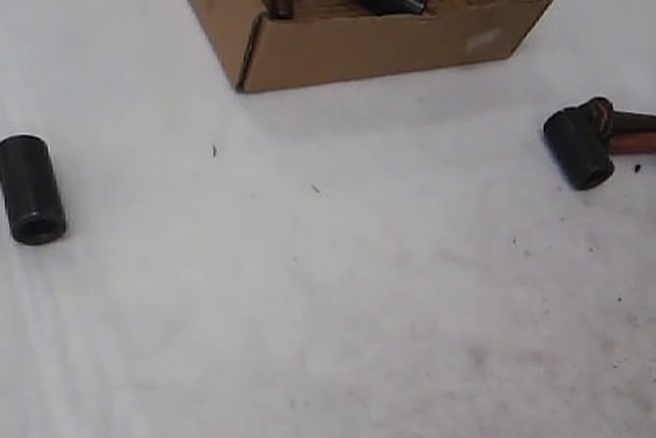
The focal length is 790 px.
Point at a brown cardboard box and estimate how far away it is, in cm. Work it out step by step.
Position in the image: (480, 26)
Endpoints: (201, 24), (534, 24)
Apparent size = 534 - 201 = 333 px
Physical size ≈ 15.4 cm
Depth = focal length × physical size / apparent size = 790 × 15.4 / 333 = 36.5 cm
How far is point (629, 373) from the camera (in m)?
0.31
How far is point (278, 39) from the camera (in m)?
0.30
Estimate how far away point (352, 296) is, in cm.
29.2
